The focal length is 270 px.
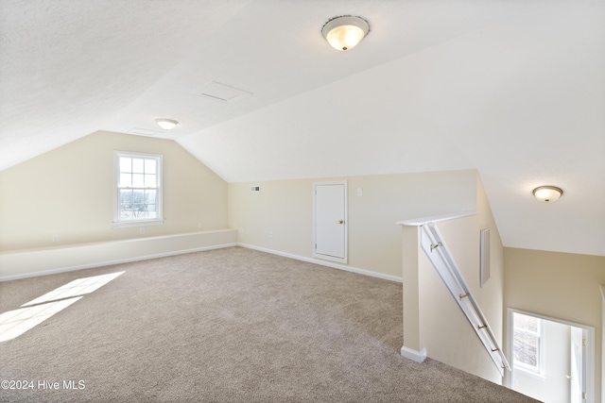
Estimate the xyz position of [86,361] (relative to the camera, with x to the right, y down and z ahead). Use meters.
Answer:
(-1.71, 1.27, 2.18)

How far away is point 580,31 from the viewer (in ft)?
6.03

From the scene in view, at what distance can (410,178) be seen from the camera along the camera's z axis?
4.00m

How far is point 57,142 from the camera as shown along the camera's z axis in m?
4.25

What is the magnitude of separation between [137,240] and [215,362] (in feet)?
13.9

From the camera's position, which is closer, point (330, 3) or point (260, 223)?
point (330, 3)

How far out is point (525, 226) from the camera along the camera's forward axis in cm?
378

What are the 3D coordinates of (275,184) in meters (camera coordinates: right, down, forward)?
(-0.59, -0.37, 6.04)

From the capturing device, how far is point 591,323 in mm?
3709

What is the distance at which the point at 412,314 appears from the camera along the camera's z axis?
2.23 m

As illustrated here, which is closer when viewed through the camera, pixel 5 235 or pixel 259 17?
pixel 259 17

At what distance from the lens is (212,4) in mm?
1635

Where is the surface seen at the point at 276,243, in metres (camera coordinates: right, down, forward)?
(-0.57, 0.94, 6.07)

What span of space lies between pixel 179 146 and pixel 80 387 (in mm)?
5415

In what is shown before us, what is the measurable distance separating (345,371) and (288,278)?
2328 mm

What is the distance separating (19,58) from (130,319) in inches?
101

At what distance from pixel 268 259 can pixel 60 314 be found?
10.7 feet

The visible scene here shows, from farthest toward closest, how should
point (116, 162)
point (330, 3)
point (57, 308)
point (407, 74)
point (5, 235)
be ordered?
point (116, 162) → point (5, 235) → point (57, 308) → point (407, 74) → point (330, 3)

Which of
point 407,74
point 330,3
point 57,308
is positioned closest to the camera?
point 330,3

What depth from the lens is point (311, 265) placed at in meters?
5.12

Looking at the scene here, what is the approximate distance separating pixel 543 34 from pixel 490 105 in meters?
0.68

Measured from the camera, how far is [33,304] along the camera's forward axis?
3.32 meters

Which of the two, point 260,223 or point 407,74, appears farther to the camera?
point 260,223
